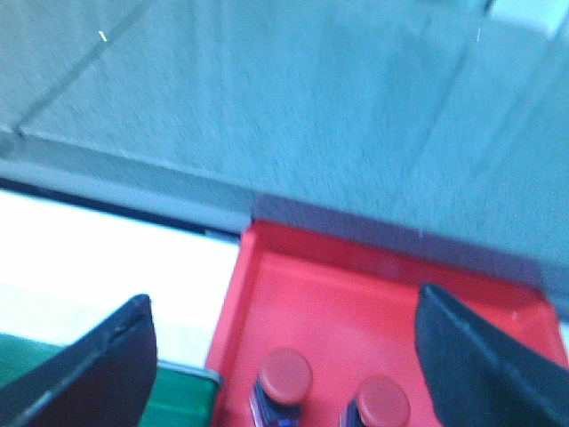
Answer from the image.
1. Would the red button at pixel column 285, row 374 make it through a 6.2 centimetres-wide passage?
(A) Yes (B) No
A
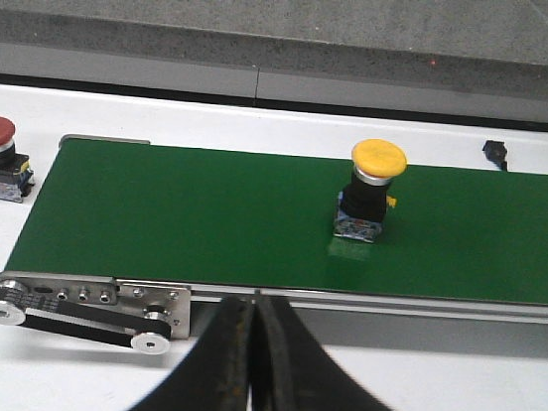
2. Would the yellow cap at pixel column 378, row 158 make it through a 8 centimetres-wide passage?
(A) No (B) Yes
B
